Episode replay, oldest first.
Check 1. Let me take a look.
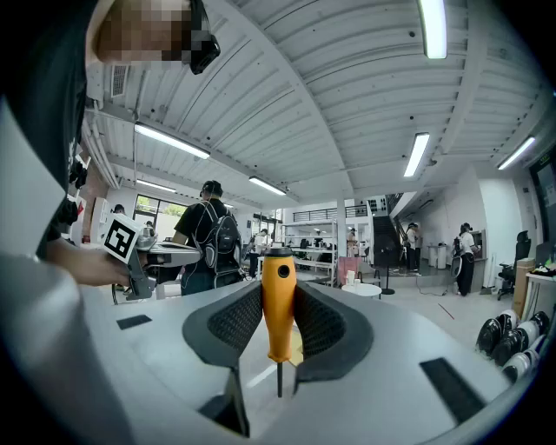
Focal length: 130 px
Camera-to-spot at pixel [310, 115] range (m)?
roughly 1.54 metres
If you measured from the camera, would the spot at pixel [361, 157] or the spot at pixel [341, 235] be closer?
the spot at pixel [361, 157]
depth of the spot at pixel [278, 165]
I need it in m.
roughly 2.94 metres
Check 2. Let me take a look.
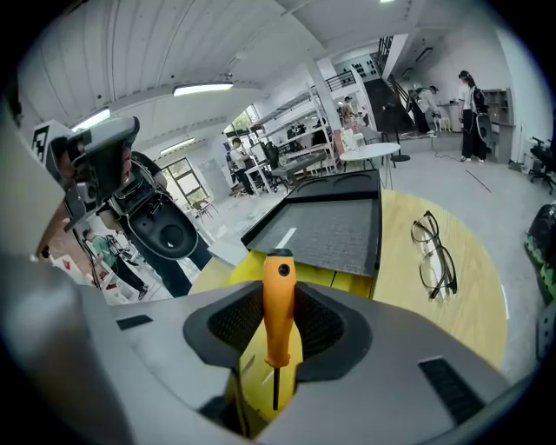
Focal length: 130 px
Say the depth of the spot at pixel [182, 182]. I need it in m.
roughly 5.21 metres
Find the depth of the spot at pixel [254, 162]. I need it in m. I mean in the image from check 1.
roughly 2.82 metres
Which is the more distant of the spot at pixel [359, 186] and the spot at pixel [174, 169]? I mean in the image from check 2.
the spot at pixel [174, 169]
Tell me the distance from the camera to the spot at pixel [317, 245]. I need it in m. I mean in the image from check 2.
roughly 0.17 metres
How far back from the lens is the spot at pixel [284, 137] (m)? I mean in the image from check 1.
roughly 2.04 metres
